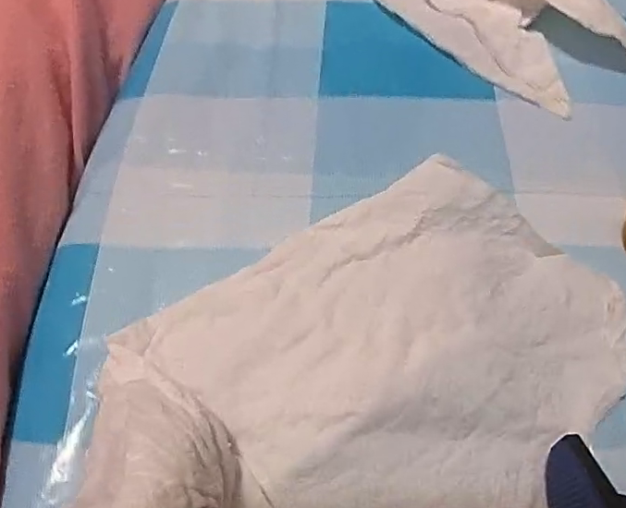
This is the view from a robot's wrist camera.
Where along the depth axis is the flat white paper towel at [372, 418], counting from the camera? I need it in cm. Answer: about 11.4 cm
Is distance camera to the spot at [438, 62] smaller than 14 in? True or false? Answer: true
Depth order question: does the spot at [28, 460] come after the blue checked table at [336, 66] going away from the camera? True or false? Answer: false
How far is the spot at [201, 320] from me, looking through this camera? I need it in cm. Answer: about 13.1 cm
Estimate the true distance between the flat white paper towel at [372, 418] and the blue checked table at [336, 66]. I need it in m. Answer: about 0.116 m
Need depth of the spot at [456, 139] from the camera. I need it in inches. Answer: about 6.3 in
